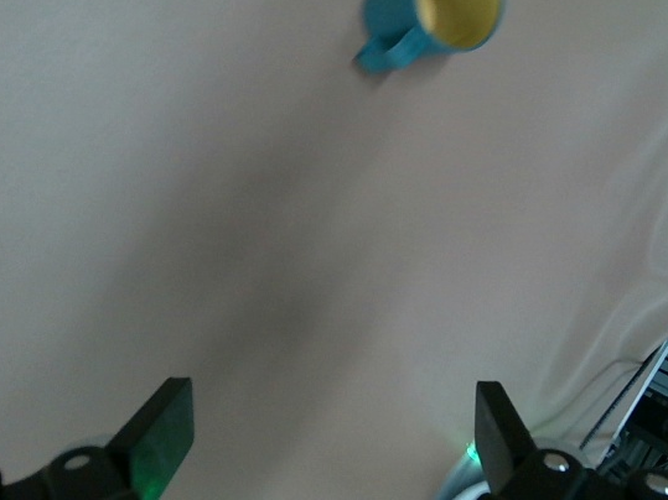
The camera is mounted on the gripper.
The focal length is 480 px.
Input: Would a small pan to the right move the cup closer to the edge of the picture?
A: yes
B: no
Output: B: no
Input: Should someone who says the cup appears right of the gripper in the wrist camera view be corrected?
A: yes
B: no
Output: B: no
